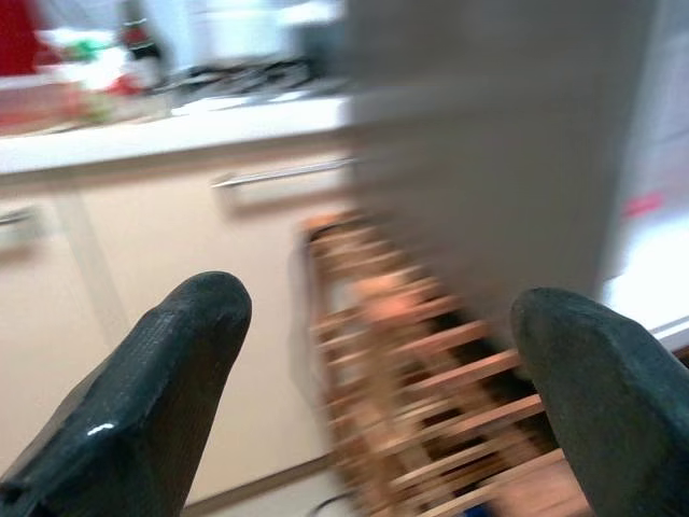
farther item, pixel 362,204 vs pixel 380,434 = pixel 362,204
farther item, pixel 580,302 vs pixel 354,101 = pixel 354,101
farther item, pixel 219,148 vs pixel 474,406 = pixel 219,148
